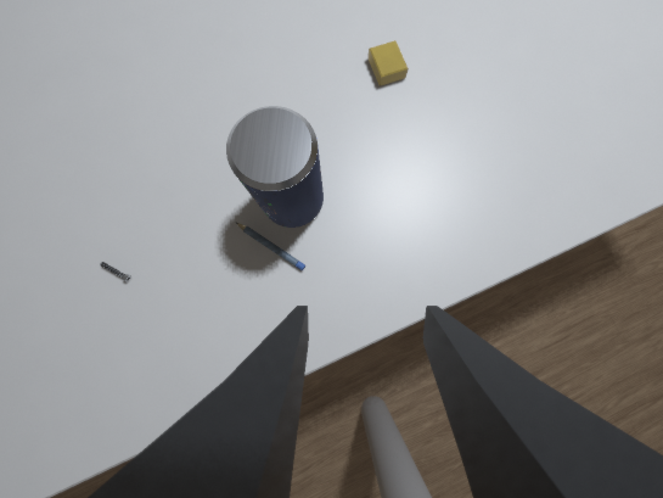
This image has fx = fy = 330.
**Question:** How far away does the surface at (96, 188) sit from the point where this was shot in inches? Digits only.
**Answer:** 14.2

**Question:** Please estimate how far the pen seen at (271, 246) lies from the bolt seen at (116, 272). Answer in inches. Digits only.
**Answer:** 6.2

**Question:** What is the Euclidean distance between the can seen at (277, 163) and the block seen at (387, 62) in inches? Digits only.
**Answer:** 8.7

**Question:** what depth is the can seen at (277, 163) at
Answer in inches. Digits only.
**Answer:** 9.2

